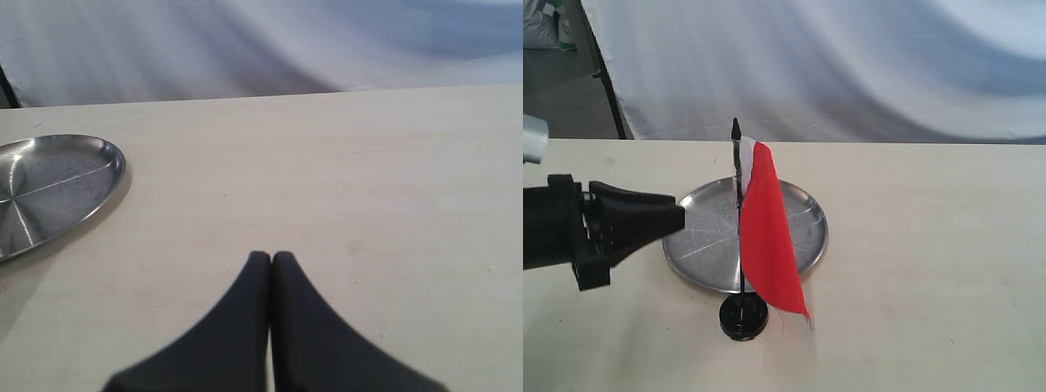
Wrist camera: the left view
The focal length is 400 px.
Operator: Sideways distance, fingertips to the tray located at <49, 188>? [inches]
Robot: About 9.2 in to the left, I think.
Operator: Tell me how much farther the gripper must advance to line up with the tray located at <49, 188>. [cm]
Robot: 32.3 cm ahead.
